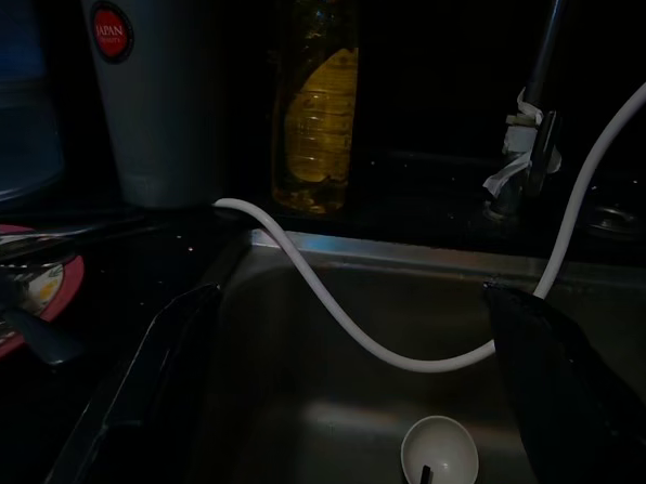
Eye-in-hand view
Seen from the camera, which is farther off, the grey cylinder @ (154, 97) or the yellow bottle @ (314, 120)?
the yellow bottle
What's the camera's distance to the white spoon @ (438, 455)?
approximately 450 mm
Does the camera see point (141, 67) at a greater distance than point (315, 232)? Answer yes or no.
no
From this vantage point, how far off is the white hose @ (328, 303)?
approximately 405 mm
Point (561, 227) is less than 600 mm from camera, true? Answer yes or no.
yes
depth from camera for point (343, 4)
approximately 383 mm
